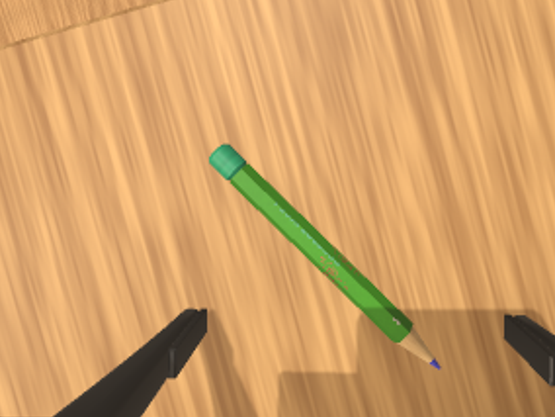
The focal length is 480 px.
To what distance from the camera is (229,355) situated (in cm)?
15.4

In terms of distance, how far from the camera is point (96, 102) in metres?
0.150

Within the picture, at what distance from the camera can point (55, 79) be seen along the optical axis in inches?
5.93

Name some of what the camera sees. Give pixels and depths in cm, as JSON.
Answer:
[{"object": "pencil", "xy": [319, 251], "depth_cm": 13.8}]

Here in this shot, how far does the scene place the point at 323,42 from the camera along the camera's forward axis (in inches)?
5.40

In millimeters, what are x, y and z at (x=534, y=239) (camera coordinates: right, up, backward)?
(76, -9, -136)

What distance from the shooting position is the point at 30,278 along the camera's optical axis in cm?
16.0

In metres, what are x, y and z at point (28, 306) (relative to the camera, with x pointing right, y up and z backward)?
(-0.076, -0.029, -0.162)

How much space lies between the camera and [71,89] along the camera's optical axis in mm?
150

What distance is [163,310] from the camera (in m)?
0.155

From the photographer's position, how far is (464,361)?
0.144 metres
